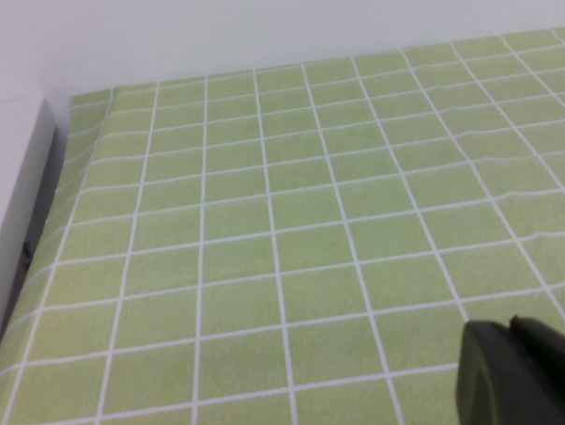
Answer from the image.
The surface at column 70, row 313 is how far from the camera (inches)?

15.8in.

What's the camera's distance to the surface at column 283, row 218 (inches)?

17.9in.

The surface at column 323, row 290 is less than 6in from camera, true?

No.

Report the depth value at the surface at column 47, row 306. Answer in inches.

16.1in.

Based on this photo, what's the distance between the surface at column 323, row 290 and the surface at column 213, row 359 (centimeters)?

8.8cm.

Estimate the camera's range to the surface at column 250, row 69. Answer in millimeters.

668mm.

